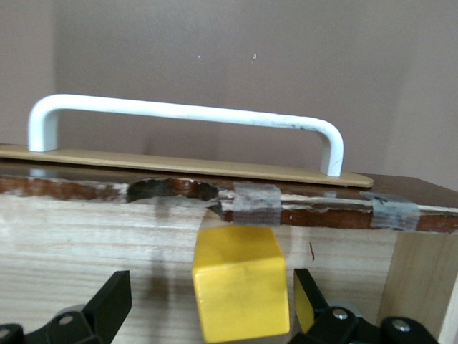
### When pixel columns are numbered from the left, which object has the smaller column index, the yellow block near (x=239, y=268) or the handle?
the handle

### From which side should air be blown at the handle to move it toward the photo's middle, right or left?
left

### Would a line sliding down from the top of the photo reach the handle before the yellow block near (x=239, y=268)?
yes

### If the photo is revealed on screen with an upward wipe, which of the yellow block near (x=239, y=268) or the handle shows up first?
the yellow block

